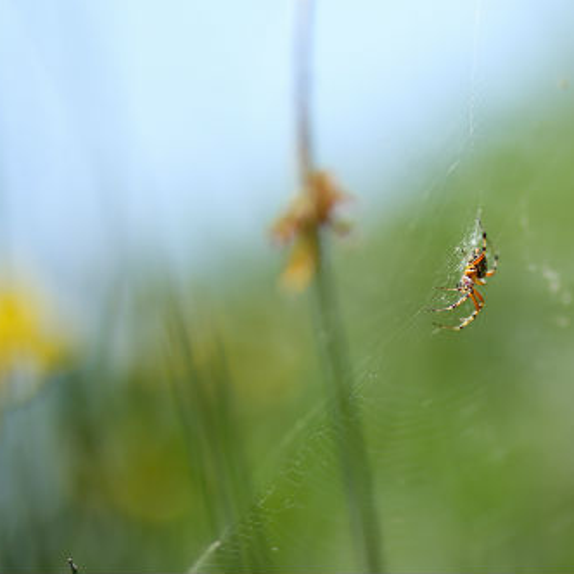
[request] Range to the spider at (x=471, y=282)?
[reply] 18.6 cm
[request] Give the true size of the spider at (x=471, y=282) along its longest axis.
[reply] 1.2 cm
